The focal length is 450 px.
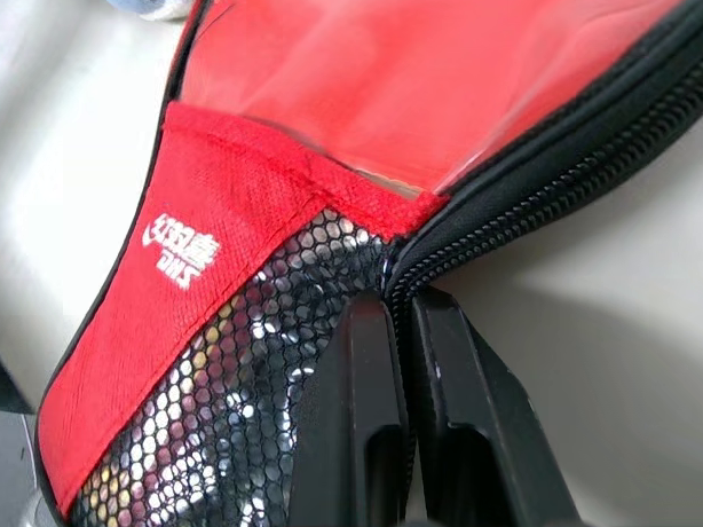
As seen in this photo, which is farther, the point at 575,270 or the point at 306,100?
the point at 306,100

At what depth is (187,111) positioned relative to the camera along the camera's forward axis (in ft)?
0.46

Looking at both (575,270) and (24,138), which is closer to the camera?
(575,270)

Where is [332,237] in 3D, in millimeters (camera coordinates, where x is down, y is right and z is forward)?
(-6, -4, 100)

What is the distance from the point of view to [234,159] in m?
0.12

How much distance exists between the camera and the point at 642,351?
0.09 m

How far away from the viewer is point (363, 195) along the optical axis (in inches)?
3.92

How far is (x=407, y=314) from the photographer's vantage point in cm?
8.3

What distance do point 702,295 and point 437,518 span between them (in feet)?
0.21

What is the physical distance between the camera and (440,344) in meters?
0.07

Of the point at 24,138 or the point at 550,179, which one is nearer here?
the point at 550,179

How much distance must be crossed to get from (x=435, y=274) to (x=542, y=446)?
3.4 centimetres

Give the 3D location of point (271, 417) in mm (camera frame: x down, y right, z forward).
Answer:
(33, -17, 98)

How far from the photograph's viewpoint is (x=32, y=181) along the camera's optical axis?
23.1cm

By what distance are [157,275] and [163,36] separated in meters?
0.14

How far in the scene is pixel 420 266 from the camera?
83mm

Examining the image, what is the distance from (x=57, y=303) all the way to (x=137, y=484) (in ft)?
0.38

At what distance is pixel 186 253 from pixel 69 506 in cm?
7.9

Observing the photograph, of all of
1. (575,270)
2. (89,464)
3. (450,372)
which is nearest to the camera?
(450,372)

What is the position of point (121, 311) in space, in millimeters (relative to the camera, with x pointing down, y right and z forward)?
(14, -69, 135)

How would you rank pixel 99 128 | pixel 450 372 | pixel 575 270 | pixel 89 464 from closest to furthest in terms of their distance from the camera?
pixel 450 372, pixel 575 270, pixel 89 464, pixel 99 128

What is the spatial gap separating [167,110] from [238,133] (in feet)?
0.12

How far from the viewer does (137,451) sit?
115 mm
